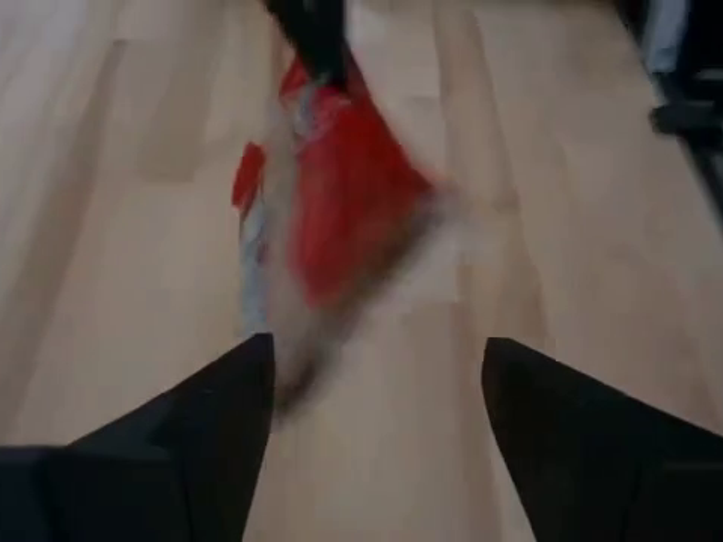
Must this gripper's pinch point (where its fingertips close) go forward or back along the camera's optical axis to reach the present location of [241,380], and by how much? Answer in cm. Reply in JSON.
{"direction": "back", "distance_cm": 2.9}

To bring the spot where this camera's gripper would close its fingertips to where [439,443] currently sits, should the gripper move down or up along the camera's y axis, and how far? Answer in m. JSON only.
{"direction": "down", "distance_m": 0.073}

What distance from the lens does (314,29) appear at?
0.483ft

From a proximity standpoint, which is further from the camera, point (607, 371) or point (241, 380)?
point (607, 371)

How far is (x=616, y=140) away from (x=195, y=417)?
420 mm

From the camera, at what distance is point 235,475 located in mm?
77

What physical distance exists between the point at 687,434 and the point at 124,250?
30.5 centimetres

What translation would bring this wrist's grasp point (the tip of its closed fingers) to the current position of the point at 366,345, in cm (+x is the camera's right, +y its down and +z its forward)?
(-0.3, 2.4, 17.7)

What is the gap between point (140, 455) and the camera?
0.184 ft

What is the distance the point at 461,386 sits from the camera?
0.28 m

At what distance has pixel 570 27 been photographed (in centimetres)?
47.2

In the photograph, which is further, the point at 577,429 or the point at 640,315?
the point at 640,315

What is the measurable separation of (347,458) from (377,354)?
61 mm

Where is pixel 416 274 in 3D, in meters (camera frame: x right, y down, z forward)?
(0.035, 0.003, 0.315)

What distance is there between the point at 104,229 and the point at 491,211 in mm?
260

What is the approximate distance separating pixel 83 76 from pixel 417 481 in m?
0.38

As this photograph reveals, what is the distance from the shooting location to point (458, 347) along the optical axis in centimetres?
29.3

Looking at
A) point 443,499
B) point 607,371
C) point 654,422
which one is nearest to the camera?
point 654,422

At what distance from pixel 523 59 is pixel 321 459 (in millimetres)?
380

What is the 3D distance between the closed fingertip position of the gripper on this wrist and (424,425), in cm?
17.2

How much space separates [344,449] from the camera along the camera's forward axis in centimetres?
25.5

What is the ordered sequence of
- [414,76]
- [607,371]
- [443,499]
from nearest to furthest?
[443,499]
[607,371]
[414,76]

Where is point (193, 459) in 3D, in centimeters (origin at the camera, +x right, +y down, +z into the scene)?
(-2.1, 2.4, 6.0)

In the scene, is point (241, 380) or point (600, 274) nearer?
point (241, 380)

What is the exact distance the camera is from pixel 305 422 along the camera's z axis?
26.0 centimetres

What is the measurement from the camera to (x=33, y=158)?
0.33m

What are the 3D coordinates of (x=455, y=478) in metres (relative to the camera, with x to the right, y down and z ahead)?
(0.049, 0.108, 0.255)
